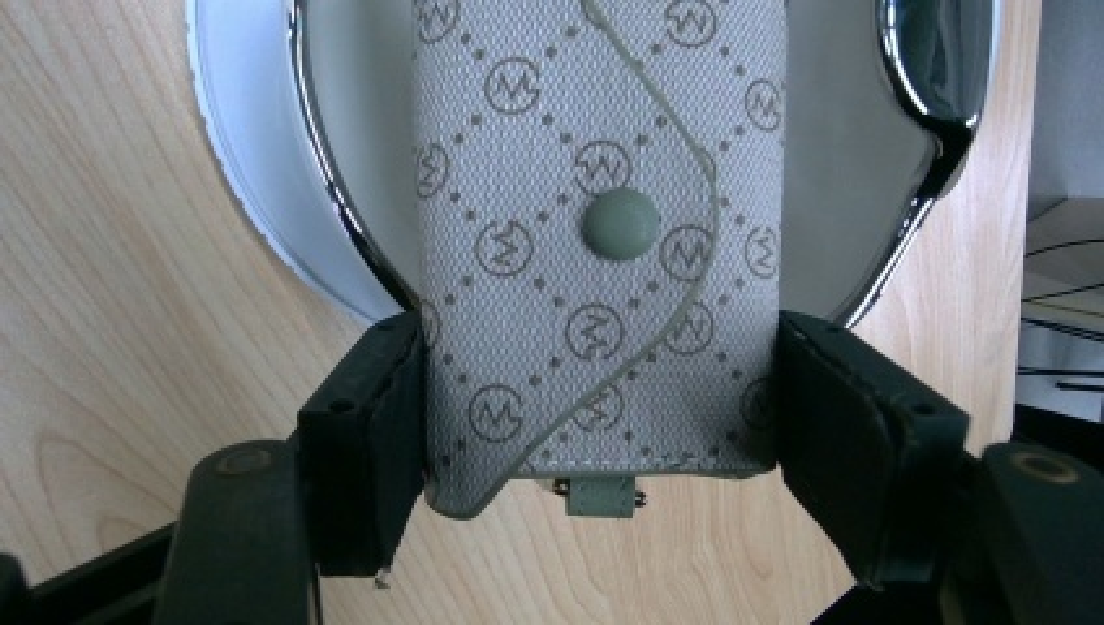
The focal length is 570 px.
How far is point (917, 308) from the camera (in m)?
0.312
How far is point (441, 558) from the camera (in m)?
0.209
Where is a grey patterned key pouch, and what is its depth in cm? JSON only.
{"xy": [587, 97], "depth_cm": 7.8}
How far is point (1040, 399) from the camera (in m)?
1.332
